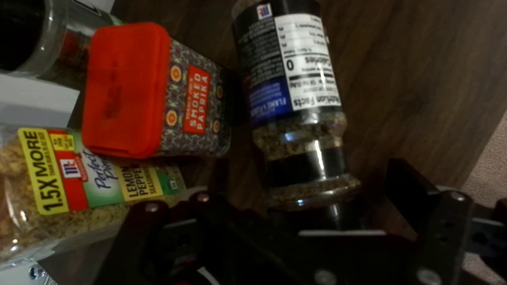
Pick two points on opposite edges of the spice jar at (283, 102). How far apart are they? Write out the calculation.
Physical size ~ 4.5 cm
Edge pixels: (250, 110), (338, 91)
Size in the image = sqrt((338 - 250)**2 + (110 - 91)**2) = 90 px
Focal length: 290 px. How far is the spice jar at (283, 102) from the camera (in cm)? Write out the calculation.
Distance from the camera = focal length * physical size / size in the image = 290 * 4.5 / 90 = 14.5 cm
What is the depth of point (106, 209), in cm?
14.6
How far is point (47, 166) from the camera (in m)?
0.13
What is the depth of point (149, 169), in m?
0.18
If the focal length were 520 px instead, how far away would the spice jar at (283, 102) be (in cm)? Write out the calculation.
Distance from the camera = focal length * physical size / size in the image = 520 * 4.5 / 90 = 26.0 cm
